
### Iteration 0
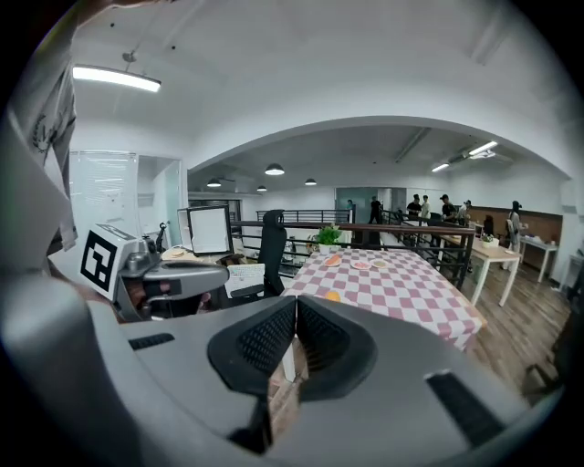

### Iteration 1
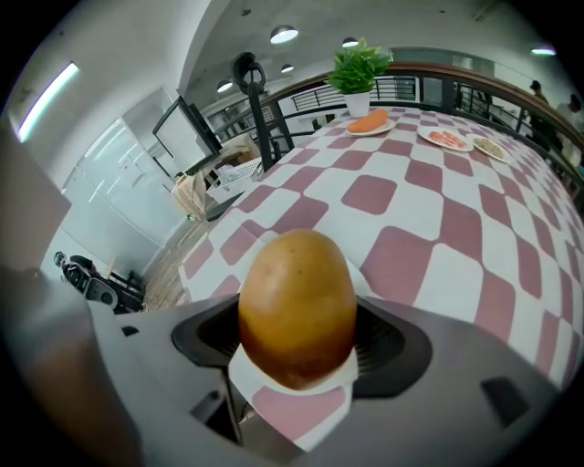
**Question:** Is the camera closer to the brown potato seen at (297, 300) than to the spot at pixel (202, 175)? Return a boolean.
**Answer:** True

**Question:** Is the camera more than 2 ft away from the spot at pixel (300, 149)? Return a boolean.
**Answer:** False

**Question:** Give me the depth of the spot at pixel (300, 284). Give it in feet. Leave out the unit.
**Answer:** 0.2

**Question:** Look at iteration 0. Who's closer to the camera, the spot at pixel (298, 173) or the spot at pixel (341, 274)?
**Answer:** spot at pixel (341, 274)

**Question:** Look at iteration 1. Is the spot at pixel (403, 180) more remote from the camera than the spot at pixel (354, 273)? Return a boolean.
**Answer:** True

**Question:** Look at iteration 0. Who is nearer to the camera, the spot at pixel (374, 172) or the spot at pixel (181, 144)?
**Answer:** spot at pixel (181, 144)

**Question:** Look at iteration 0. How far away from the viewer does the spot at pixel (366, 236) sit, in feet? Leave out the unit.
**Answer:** 4.6

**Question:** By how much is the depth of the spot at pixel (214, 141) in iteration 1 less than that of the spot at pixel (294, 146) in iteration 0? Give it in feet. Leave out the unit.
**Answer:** 12.2

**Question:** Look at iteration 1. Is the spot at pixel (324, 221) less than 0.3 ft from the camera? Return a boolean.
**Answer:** False

